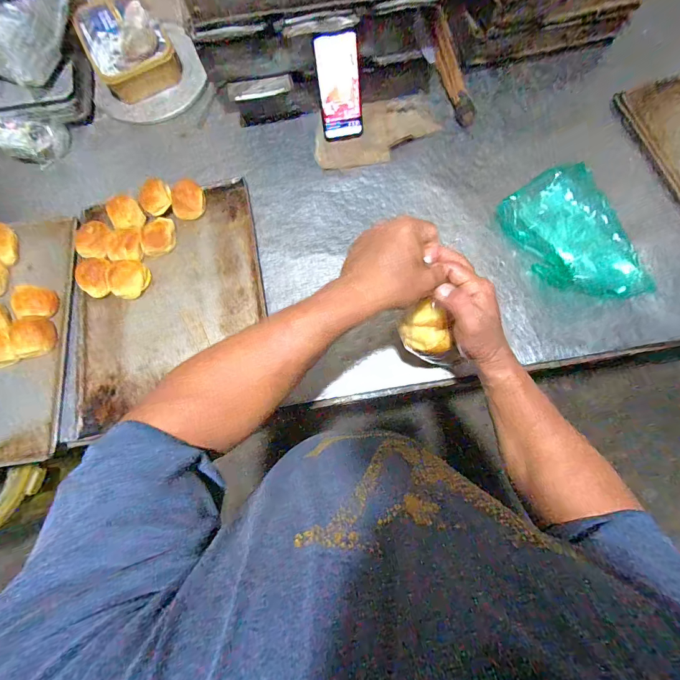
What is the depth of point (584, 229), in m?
0.585
